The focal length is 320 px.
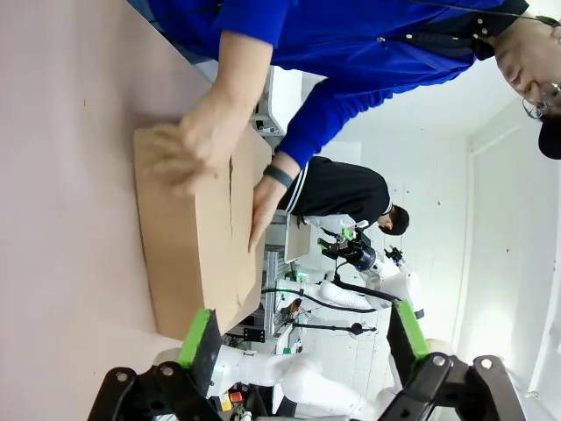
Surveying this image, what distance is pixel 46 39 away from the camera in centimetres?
22.5

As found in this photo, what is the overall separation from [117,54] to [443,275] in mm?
3944

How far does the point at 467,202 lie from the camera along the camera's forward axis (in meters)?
3.463

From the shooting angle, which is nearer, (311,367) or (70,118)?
(70,118)

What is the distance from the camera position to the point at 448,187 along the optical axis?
3.544 metres

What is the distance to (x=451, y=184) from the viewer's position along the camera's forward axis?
3534 mm

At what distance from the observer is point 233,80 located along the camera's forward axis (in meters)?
0.346

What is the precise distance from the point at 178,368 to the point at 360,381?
429.5cm

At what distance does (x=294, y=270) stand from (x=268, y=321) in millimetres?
584

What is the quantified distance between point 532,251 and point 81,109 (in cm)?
279.7

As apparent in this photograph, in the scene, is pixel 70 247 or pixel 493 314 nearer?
pixel 70 247

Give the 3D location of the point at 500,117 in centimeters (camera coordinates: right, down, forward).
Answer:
(215.0, -108.6, 254.4)

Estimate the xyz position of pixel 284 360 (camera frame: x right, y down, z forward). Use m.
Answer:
(-0.007, 0.430, 0.958)

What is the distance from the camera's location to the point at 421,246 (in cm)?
363.0

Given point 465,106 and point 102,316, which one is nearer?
point 102,316

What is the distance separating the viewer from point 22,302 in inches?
9.45

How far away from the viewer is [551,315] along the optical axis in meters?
1.620
